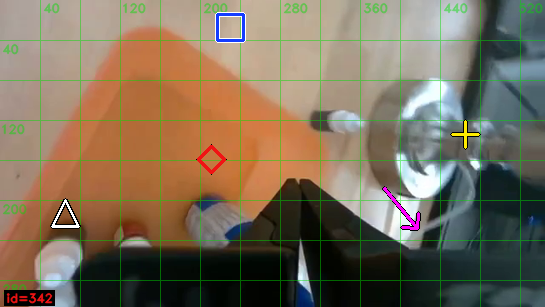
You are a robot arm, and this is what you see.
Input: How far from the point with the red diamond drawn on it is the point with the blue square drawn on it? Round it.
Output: About 4 inches.
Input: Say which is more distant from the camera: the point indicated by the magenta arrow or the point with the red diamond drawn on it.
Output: Looks like the point indicated by the magenta arrow.
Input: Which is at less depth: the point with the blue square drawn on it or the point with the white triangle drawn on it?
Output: The point with the white triangle drawn on it sits closer.
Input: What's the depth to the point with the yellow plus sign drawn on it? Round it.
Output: I'd estimate 10 inches.
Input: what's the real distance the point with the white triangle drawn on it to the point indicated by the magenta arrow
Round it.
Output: Roughly 15 inches in a straight line.
